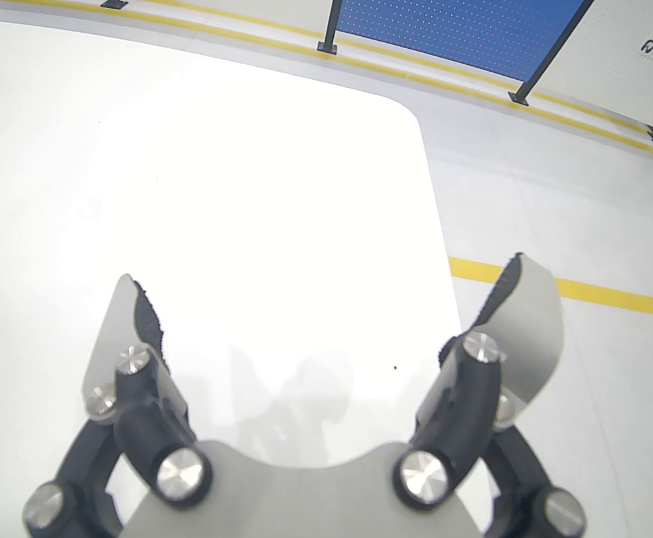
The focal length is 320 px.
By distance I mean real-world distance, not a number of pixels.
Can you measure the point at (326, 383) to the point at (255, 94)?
approximately 13.1in
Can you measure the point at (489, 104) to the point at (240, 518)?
approximately 105.7in
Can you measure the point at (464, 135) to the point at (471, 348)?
approximately 83.6in
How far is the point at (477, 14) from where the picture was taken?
approximately 76.2in
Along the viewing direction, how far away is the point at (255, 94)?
approximately 14.5in
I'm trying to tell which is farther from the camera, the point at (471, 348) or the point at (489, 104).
the point at (489, 104)
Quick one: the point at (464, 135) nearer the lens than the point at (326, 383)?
no
